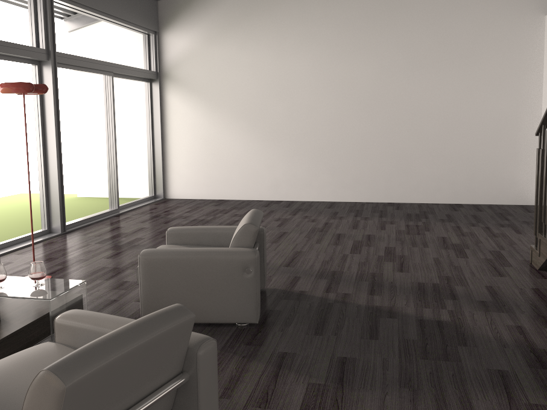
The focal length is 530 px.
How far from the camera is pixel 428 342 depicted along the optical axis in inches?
136

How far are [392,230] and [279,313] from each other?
131 inches

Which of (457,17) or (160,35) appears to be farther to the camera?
(160,35)

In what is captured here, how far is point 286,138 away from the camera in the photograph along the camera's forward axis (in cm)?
943

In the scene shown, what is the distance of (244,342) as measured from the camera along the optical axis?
11.5 feet

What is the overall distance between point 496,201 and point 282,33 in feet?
15.0

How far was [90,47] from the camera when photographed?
9977mm

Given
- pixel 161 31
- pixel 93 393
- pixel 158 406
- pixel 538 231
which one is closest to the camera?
pixel 93 393

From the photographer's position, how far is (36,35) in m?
6.56

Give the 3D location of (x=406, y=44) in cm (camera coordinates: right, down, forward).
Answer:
(220, -266, 875)

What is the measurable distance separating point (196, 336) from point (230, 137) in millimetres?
7637

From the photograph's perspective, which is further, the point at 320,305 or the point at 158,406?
the point at 320,305

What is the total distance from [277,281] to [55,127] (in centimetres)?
381

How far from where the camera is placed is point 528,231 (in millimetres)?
6748

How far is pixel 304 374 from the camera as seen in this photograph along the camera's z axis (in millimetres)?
3068

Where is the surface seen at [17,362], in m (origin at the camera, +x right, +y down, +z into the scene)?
(-1.09, 0.67, 2.30)

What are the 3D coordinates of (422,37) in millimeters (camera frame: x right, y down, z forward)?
(2453, -2764, 8676)

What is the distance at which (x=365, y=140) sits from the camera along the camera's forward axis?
9.14 metres

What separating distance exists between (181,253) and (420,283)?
2.18m

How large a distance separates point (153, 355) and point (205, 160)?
8.04m

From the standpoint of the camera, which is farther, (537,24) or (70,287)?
(537,24)

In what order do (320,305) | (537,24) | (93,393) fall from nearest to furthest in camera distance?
1. (93,393)
2. (320,305)
3. (537,24)

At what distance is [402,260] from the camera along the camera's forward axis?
5439mm
